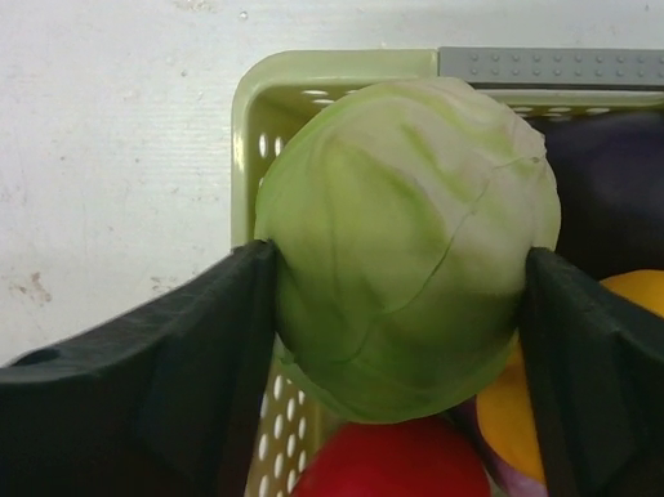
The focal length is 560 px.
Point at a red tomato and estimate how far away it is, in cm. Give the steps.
Location: (410, 459)
Endpoints: (316, 457), (477, 457)
Span in the image = 477 - 316 = 161 px
Real span ~ 5.9 cm
Depth = focal length * real span / span in the image = 560 * 5.9 / 161 = 20.5 cm
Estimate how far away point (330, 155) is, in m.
0.132
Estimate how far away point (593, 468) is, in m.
0.088
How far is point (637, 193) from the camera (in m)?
0.181
